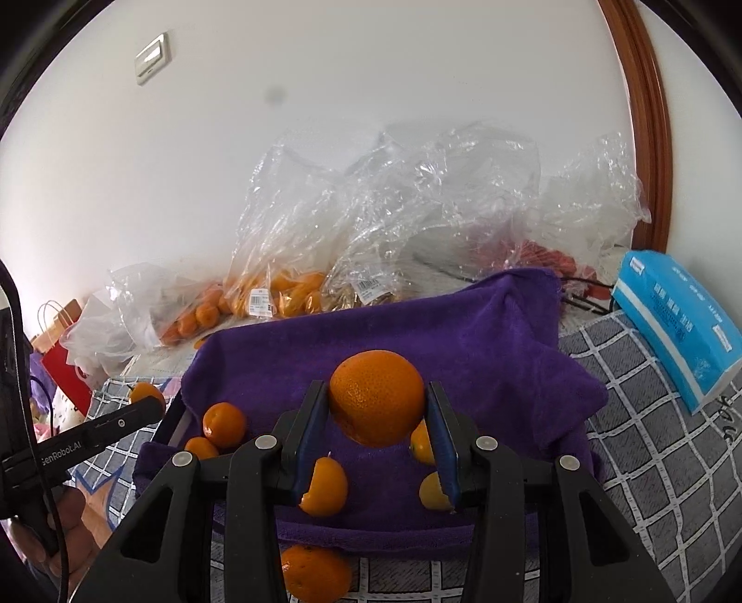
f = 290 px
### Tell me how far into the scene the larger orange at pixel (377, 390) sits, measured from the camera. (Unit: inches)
Maybe 3.9 in.

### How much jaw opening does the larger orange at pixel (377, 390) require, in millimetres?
Maybe 35 mm.

